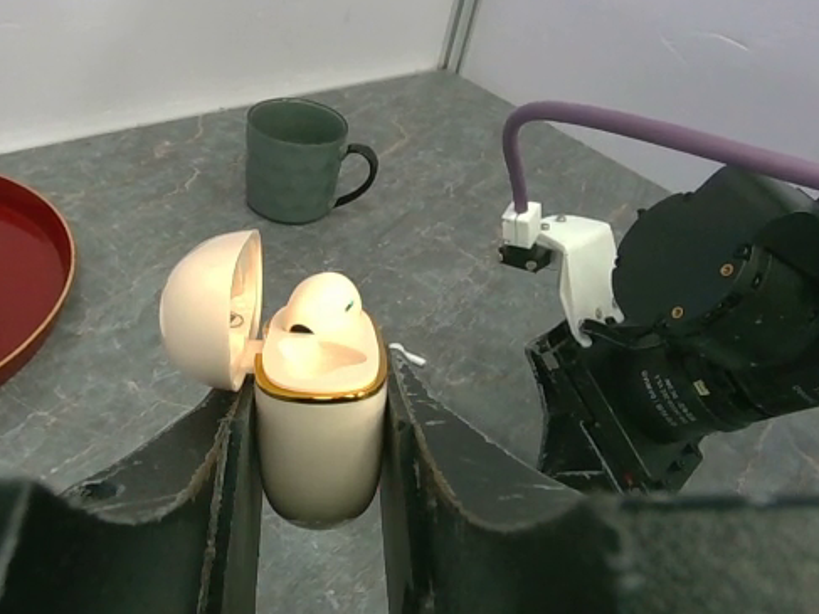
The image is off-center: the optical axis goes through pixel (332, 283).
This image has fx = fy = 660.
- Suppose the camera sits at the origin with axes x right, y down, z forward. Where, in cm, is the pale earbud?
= (-0.1, 0.4, 12.8)
